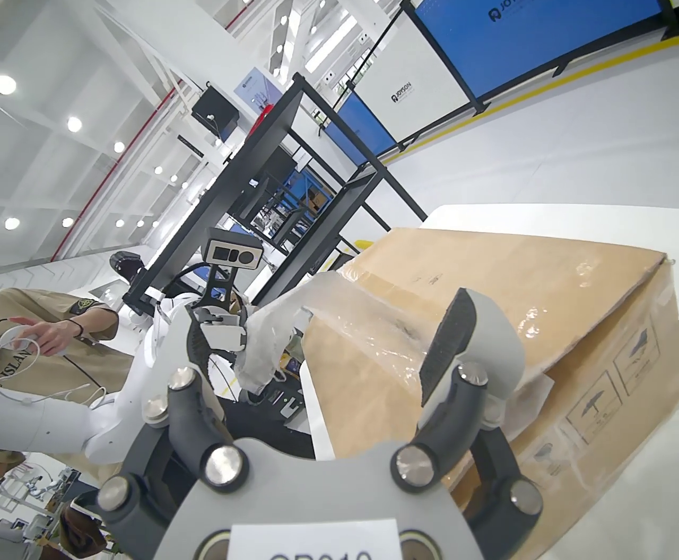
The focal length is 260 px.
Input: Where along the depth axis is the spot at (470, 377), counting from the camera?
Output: About 7.2 cm.
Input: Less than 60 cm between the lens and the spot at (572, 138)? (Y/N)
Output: N.
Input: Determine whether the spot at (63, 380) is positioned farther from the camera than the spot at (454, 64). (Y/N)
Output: N.
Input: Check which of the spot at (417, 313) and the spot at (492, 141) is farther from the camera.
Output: The spot at (492, 141).
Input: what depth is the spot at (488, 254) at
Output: About 21.3 cm.
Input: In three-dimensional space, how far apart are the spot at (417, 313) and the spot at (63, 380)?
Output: About 89.2 cm.
